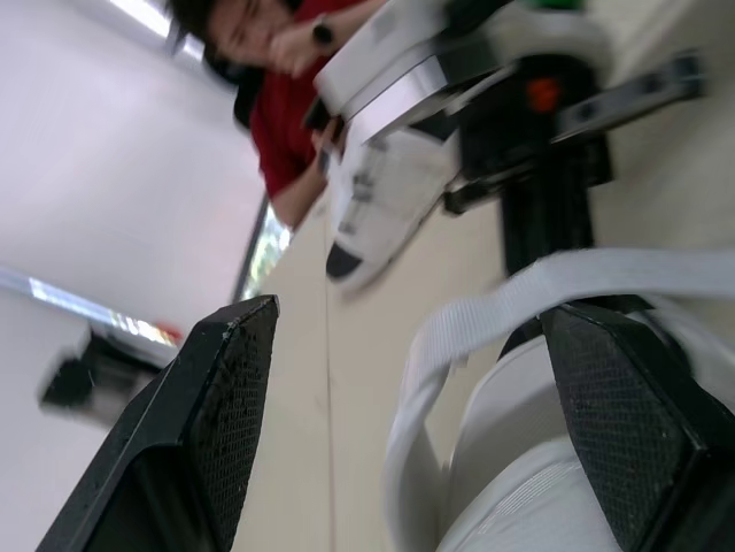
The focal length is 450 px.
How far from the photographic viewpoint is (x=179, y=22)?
2.985 feet

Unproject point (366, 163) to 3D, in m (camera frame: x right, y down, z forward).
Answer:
(-0.001, -0.085, 0.335)

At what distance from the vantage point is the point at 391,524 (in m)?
0.108

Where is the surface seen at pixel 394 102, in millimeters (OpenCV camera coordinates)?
(7, -51, 132)

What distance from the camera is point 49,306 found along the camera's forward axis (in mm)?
821

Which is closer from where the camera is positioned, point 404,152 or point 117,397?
point 404,152

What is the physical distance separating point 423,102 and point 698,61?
7.8 centimetres

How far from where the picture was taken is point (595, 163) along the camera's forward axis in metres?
0.178

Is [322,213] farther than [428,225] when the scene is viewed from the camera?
Yes

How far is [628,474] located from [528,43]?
139 millimetres

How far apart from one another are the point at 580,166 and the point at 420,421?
124mm

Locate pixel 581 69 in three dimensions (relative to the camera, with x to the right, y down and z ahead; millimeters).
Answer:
(77, -75, 161)

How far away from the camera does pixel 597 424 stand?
0.078 m

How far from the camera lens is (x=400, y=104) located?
0.431 ft

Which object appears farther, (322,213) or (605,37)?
(322,213)

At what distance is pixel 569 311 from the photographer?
0.088 m

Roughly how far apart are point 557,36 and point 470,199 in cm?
6.9

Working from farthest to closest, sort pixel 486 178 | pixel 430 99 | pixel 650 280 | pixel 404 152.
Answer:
pixel 404 152 > pixel 486 178 > pixel 430 99 > pixel 650 280

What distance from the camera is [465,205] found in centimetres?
20.4

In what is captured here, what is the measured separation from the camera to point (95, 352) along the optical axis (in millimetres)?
552

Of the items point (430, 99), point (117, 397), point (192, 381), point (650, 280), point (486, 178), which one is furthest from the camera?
point (117, 397)

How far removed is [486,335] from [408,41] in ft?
0.274

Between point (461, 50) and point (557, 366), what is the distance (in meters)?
0.092
